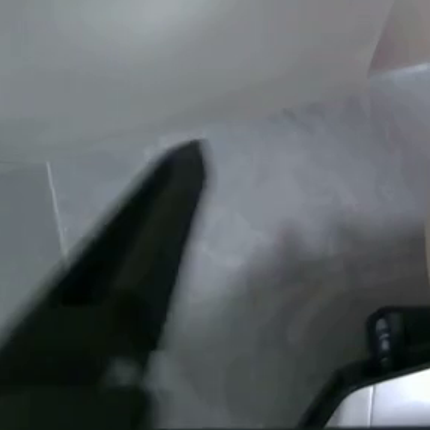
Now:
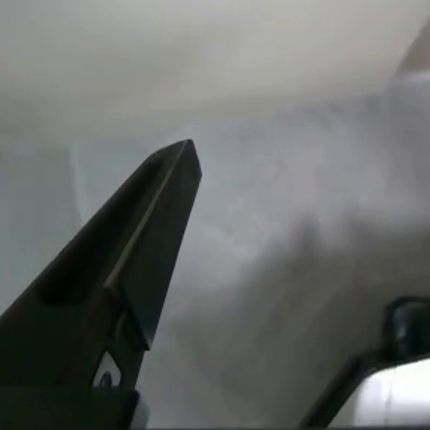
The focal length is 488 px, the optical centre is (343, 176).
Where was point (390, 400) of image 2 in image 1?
[373, 414]
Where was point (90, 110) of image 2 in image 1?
[49, 130]
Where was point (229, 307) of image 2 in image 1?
[218, 318]
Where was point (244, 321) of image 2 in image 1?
[234, 331]
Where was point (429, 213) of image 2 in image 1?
[418, 211]
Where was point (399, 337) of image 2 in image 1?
[382, 350]
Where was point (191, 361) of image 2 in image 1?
[182, 374]
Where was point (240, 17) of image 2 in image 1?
[177, 31]
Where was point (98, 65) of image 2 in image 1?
[38, 88]
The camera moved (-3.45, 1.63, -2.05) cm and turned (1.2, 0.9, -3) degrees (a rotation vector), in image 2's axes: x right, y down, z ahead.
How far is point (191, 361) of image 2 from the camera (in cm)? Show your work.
Same point in image 1: (182, 374)
Lens distortion: small
Without the rotation = (182, 374) rotated by (-1.2, -0.9, 3) degrees = (161, 378)
Parallax in x = 161 - 191 = -30 px
Pixels from centre = 161 - 343 = -182 px
Depth = (focal length * move right - pixels from centre * move ahead) / parallax = (488 * (-3.45) - (-182) * (-2.05)) / (-30) = (-1683.6 - 373.1) / (-30) = -2056.7 / (-30) = 68.6 cm
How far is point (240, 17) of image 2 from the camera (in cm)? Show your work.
Same point in image 1: (177, 31)
Lens distortion: small
Without the rotation = (177, 31) rotated by (-1.2, -0.9, 3) degrees = (177, 33)
Parallax in x = 177 - 240 = -63 px
Pixels from centre = 177 - 343 = -166 px
Depth = (focal length * move right - pixels from centre * move ahead) / parallax = (488 * (-3.45) - (-166) * (-2.05)) / (-63) = (-1683.6 - 340.3) / (-63) = -2023.9 / (-63) = 32.1 cm
